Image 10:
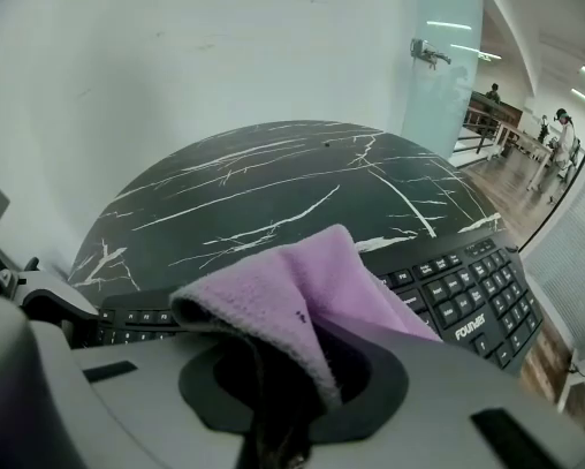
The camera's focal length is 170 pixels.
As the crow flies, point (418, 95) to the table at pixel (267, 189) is 839 mm.
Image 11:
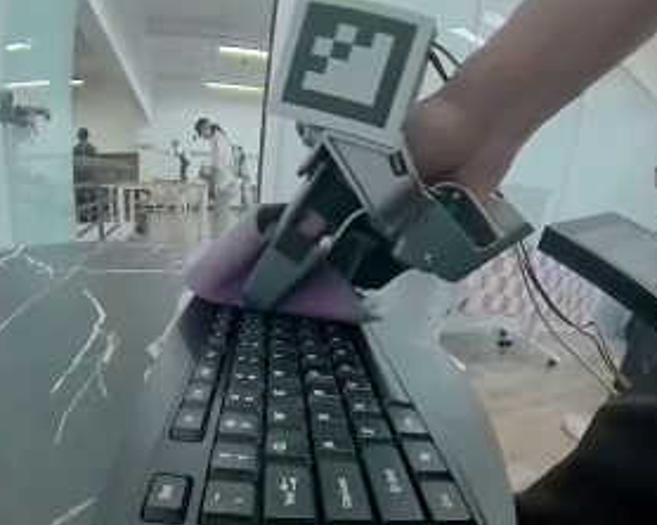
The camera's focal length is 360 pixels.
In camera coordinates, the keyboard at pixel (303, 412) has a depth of 143 mm.
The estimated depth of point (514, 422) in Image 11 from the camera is 1464 mm.
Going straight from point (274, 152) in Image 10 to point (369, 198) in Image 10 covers 230 mm.
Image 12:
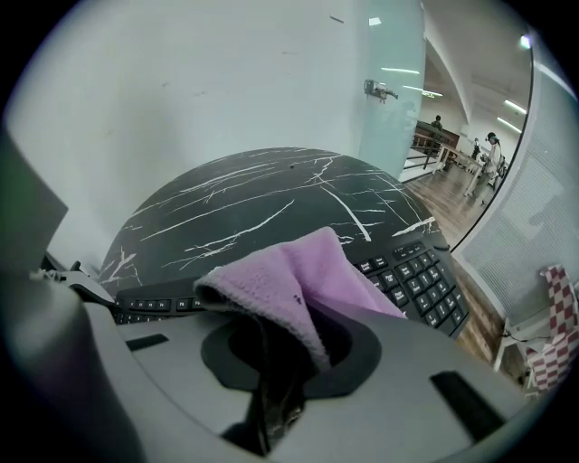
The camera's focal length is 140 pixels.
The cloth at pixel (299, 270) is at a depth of 110 mm.
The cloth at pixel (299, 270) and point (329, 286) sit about 29 mm from each other.
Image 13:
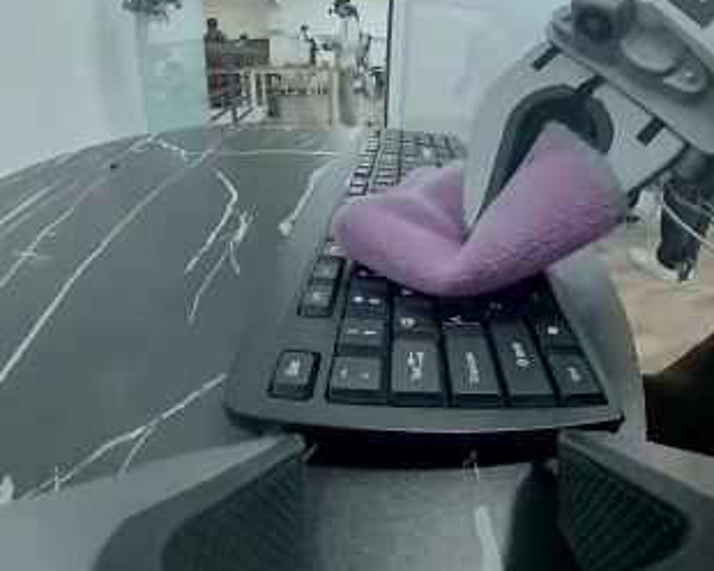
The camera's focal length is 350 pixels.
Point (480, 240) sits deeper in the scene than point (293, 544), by 28 mm.
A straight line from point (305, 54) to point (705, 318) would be 4461 mm long.
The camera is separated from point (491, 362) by 115 mm.
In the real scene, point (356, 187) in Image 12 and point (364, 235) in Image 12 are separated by 146 mm, point to point.
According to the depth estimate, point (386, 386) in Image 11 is 178 mm from the camera.
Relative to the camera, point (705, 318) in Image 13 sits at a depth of 1127 mm.
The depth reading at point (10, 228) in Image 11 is 731 mm.
